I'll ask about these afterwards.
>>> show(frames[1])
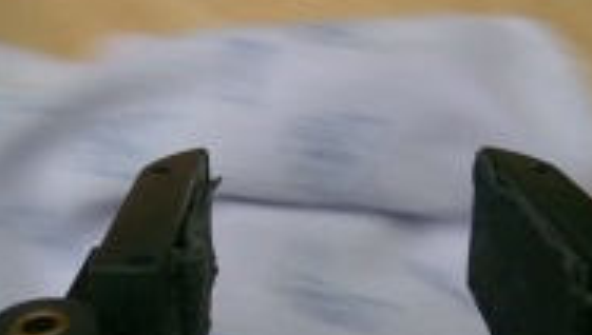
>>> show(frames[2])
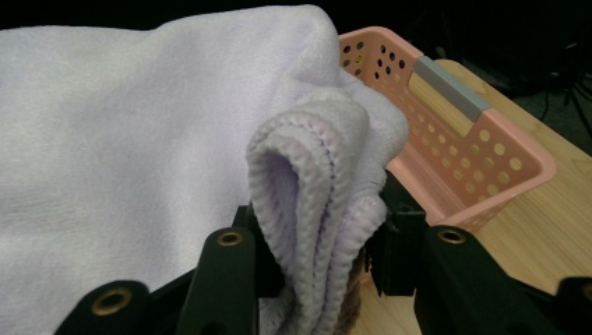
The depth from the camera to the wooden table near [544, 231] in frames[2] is 25.2 cm.
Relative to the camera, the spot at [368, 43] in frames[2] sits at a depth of 31.4 cm.
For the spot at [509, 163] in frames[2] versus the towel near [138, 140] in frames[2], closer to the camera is the towel near [138, 140] in frames[2].
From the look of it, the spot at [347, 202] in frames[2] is 7.1 cm from the camera.
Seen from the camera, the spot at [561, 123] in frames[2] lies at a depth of 119.3 cm.
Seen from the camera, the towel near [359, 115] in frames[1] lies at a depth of 26.1 cm.
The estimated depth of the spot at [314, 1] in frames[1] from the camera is 29.5 cm.
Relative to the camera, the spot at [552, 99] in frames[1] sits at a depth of 26.9 cm.
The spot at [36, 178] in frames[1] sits 23.8 cm from the camera.
